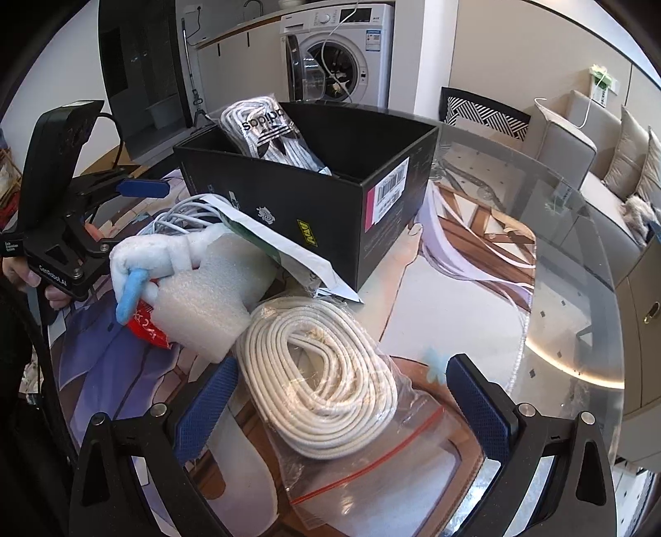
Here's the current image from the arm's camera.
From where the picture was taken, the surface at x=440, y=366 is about 5 in away.
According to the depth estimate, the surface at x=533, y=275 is 6 in from the camera.
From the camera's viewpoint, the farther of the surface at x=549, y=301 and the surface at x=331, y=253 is the surface at x=549, y=301.
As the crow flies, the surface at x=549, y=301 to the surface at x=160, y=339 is 39 in.
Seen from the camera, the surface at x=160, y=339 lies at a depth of 4 in.
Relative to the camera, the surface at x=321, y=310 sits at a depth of 5 in.
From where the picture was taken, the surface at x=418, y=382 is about 5 in away.
